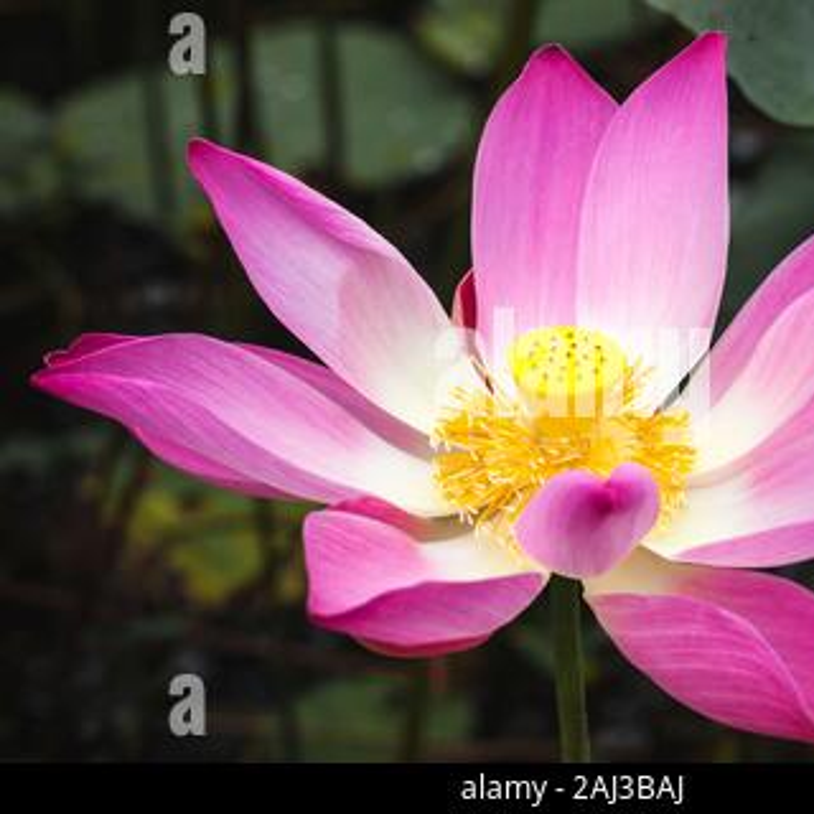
- spatial distance the pink lotus flower located at (576, 400) to the yellow seed pod located at (568, 370): 0.7 cm
- the pink lotus flower z-depth: 64.3 cm
- depth to the yellow seed pod: 64.1 cm
- the pink petal located at (242, 420) observed depth: 60.3 cm
- dist the pink petal located at (242, 420) to the yellow stamen cluster located at (555, 428): 8.2 cm
- the yellow stamen cluster z-depth: 65.1 cm
- the surface at (545, 410) depth from viewpoint: 65.0 cm
